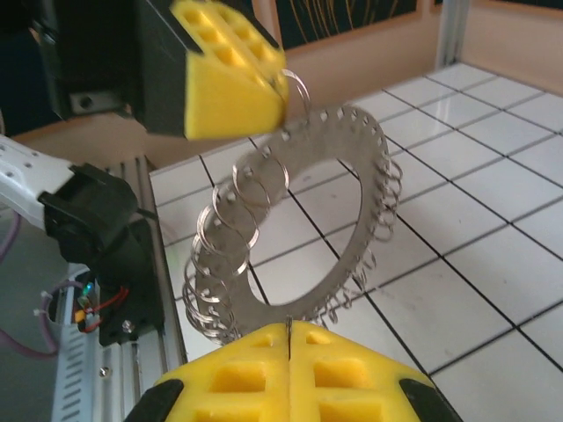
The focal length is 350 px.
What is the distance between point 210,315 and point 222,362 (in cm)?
8.1

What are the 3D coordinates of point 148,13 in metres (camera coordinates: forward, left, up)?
(0.132, 0.051, 0.077)

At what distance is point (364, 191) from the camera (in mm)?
182

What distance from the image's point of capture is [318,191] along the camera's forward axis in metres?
0.519

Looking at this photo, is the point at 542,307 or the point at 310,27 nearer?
the point at 542,307

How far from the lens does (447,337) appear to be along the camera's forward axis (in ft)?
1.071

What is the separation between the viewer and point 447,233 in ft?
1.370

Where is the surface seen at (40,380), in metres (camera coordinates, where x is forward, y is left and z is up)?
(0.366, 0.255, -0.176)

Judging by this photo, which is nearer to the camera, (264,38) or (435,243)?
(264,38)

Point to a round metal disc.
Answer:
(356, 220)

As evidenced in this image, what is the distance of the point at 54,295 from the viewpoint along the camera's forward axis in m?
0.450

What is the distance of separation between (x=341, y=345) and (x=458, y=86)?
2.457 ft

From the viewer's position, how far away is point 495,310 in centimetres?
33.7

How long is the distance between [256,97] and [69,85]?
0.089 meters

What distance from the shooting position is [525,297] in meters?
0.341

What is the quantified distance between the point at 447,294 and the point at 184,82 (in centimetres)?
33.7

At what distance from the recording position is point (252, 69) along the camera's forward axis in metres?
0.134

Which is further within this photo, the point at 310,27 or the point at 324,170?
the point at 310,27
